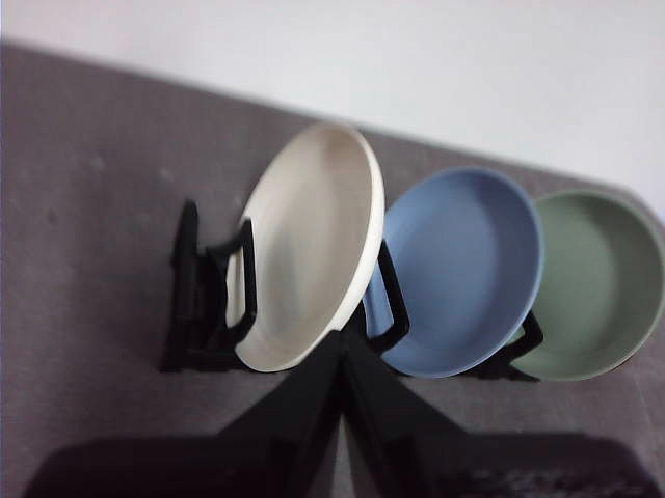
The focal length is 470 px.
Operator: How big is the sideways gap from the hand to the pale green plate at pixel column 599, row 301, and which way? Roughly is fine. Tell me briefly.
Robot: Should be 256 millimeters to the right.
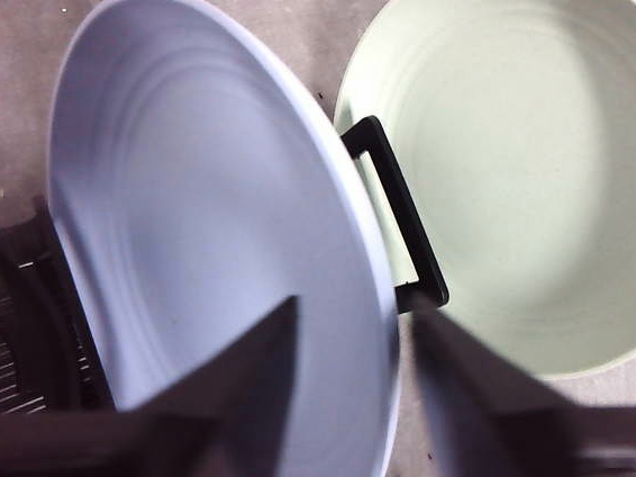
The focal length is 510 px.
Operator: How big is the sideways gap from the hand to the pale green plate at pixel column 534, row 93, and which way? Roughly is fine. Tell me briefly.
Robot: Should be 82 millimeters to the right.
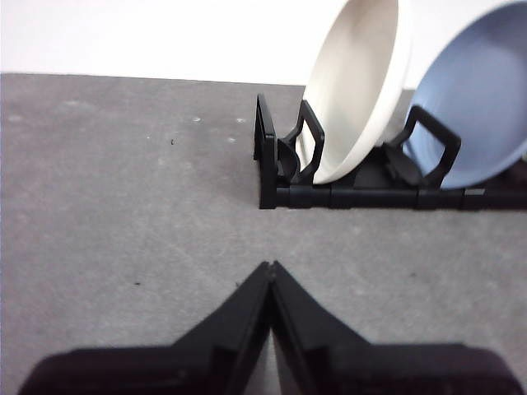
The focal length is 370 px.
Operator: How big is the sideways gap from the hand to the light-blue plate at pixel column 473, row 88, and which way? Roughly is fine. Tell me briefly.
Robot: Should be 231 millimeters to the right.
